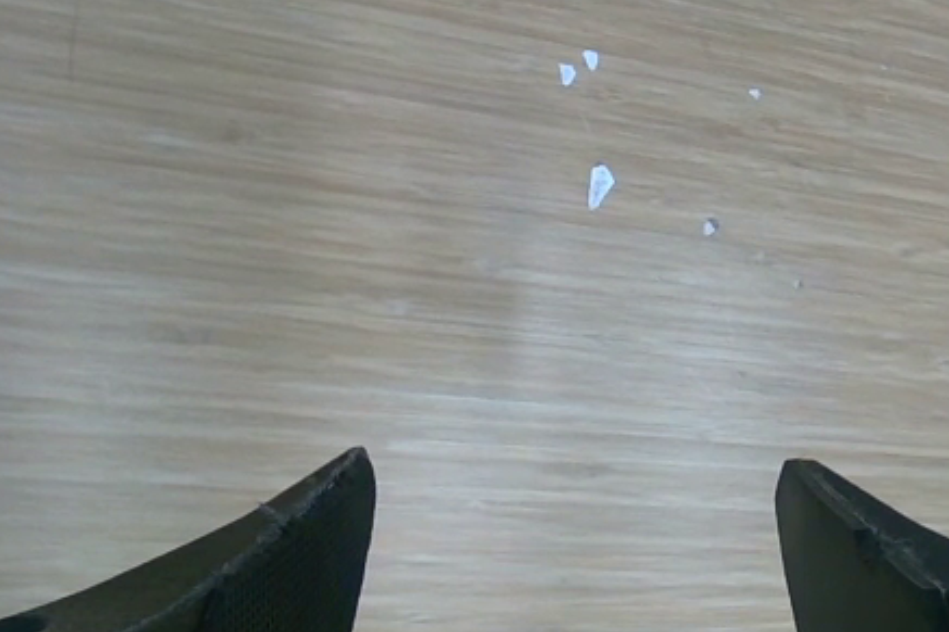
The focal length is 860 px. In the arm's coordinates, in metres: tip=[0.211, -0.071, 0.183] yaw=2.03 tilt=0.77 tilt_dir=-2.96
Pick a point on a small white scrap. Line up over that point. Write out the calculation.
Small white scrap: at (602, 179)
Where the gripper would land: (464, 353)
Gap right in the image ≈ 0.052 m
Gap up in the image ≈ 0.064 m
Image right, in the arm's axes = (cos(yaw), sin(yaw)) = (cos(2.03), sin(2.03)) = (-0.443, 0.896)
Image up, in the arm's axes = (-sin(yaw), cos(yaw)) = (-0.896, -0.443)
Move = gap right × image right + gap up × image up = 0.052 × (-0.443, 0.896) + 0.064 × (-0.896, -0.443) = (-0.080, 0.018) m
Target = tip + move = (0.211, -0.071) + (-0.080, 0.018) = (0.131, -0.053) m
Distance to move = √((-0.080)² + 0.018²) = 0.082 m
Lined up before moving (within 0.02 m)? 0.082 ≥ 0.02, so no
